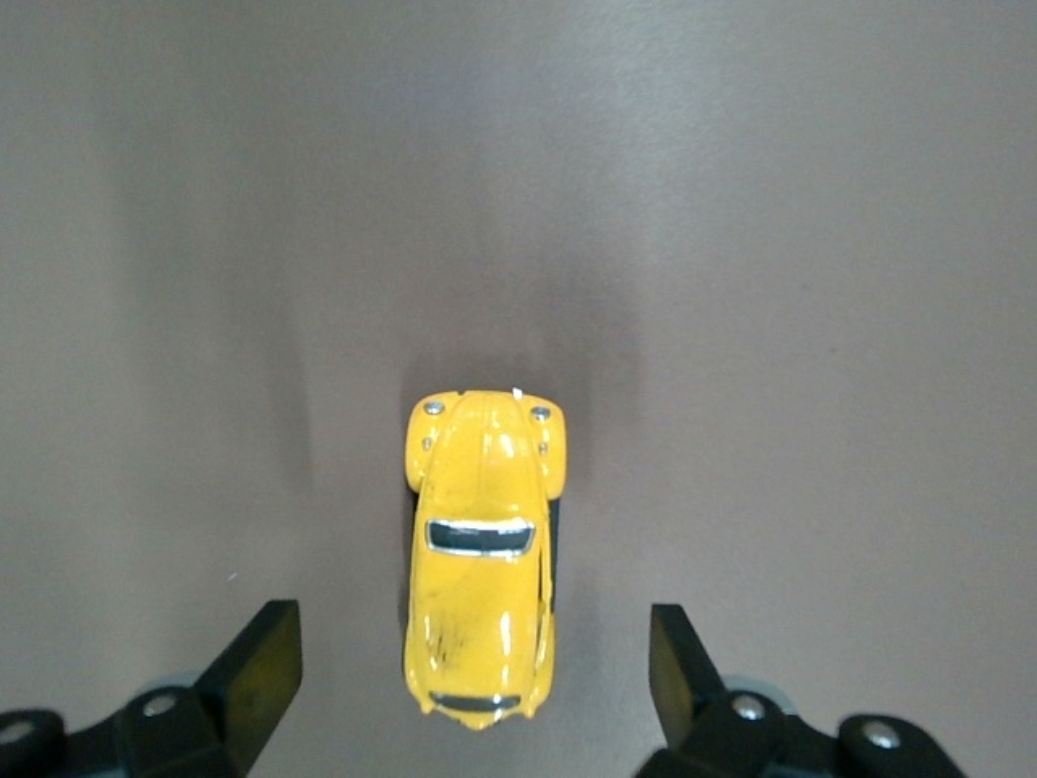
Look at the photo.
Work out how far the car at x=478, y=559 is from the camera's viewpoint. Measure in centimeters.
16.8
Quick one: is the car at x=478, y=559 under 7.5 cm wide? (yes/no)
yes
So how long's the car at x=478, y=559, in centimeters?
9.5
